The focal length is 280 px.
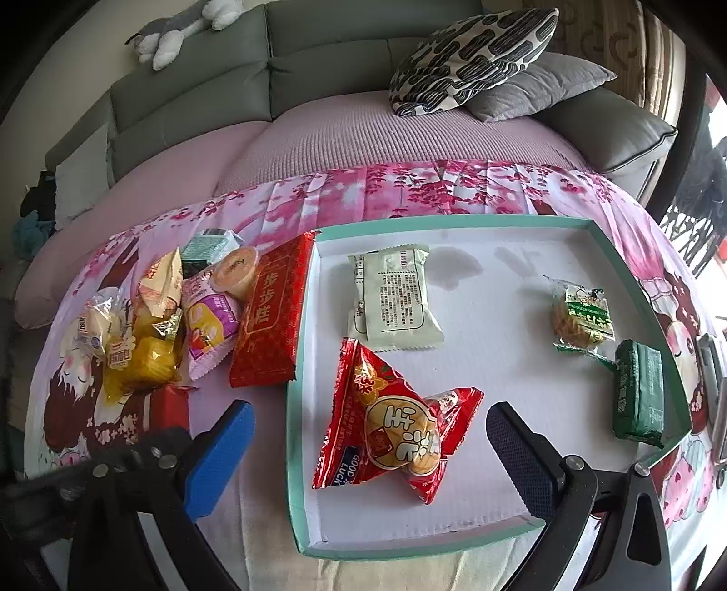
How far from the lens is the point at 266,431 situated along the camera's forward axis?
0.547 ft

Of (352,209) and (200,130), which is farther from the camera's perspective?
(200,130)

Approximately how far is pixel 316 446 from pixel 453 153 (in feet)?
1.365

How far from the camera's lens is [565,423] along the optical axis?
5.67 inches

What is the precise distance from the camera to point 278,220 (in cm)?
28.9

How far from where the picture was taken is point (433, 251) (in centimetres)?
23.4

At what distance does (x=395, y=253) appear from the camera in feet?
0.682

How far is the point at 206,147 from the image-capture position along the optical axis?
1.864ft

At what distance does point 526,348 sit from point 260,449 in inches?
7.73

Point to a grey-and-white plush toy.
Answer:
(181, 27)

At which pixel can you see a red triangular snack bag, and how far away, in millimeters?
(390, 423), 113 millimeters

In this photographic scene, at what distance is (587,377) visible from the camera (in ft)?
0.516

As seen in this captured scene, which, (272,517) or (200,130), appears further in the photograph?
(200,130)

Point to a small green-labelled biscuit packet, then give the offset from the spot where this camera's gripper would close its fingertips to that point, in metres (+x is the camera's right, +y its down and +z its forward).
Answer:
(581,314), offset (0.154, -0.041, 0.032)

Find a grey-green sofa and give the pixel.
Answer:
(191, 96)

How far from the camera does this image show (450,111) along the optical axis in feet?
1.379

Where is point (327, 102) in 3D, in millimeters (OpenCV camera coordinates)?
(-115, -613, 601)

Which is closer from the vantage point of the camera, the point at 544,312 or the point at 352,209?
the point at 544,312

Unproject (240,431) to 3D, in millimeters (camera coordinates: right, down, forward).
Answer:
(-48, 41, 91)

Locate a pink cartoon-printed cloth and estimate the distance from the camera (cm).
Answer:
(409, 192), 29.7 cm

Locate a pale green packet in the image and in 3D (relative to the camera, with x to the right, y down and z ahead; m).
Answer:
(400,295), at (0.022, -0.017, 0.191)

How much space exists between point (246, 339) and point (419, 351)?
0.117 meters

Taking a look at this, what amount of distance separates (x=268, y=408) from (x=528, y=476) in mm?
161
